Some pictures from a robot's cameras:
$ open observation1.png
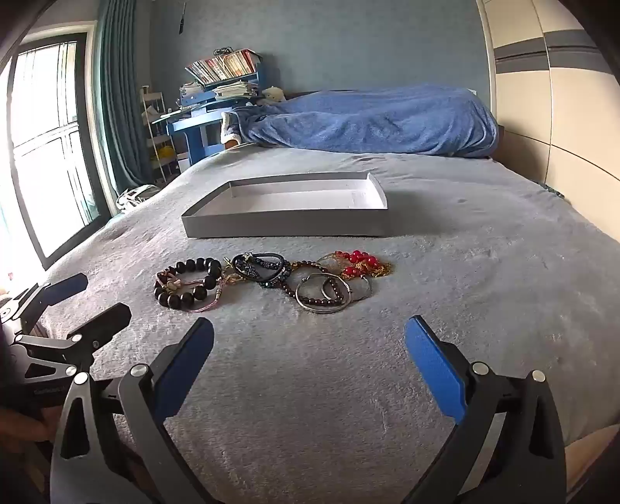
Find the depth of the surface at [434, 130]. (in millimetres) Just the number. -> 832
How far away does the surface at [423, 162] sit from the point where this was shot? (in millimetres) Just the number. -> 711
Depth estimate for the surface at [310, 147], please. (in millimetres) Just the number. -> 1047
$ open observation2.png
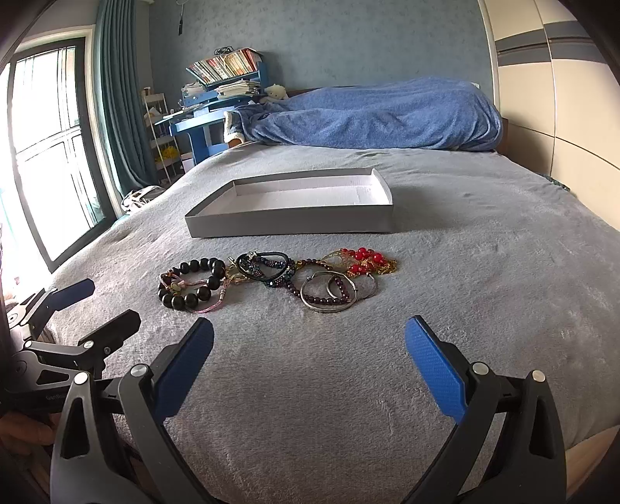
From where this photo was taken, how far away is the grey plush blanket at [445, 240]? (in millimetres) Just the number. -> 261
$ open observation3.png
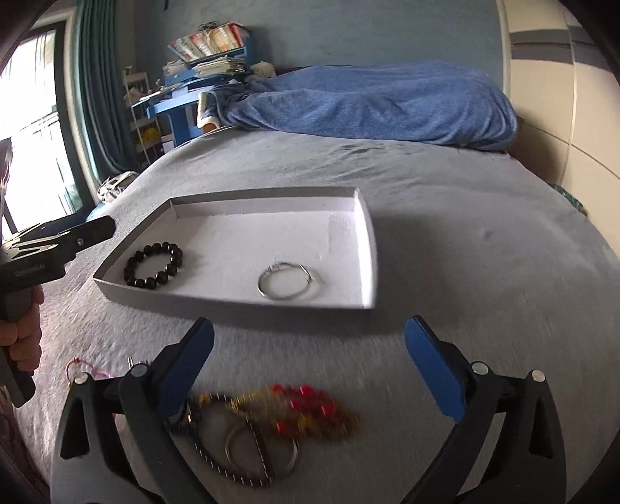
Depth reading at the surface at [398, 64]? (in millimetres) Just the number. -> 891
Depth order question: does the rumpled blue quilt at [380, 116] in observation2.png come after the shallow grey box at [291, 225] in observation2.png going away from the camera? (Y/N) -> Y
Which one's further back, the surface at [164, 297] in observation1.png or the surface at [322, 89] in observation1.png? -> surface at [322, 89] in observation1.png
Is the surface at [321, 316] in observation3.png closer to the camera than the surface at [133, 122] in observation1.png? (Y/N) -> Y
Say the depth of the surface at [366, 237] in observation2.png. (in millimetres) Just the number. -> 286
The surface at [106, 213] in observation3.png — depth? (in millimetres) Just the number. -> 390
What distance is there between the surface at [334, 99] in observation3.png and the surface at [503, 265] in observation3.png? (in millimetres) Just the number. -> 871
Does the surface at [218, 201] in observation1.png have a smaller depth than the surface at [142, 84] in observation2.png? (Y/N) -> Y
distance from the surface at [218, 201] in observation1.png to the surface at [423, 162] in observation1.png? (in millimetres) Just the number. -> 671
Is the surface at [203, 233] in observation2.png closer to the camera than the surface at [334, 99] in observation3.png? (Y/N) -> Y
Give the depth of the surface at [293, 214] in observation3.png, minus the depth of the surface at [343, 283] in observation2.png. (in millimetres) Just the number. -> 98
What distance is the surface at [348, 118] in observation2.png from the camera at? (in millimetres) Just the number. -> 969
